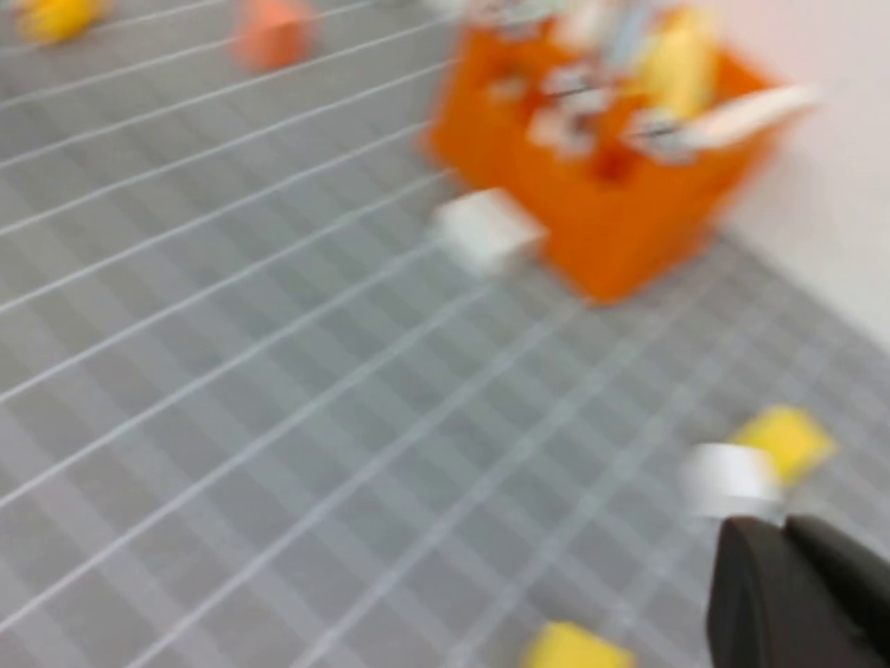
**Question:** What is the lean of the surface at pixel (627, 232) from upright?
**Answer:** roughly 1 degree

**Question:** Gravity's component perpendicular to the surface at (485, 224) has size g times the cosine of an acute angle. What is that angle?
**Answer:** roughly 4 degrees

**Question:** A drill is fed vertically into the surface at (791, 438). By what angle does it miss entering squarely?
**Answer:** roughly 5 degrees

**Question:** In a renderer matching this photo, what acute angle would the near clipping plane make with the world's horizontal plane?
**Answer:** roughly 44 degrees

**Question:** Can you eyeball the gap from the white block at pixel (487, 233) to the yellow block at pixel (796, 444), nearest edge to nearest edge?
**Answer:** roughly 172 mm

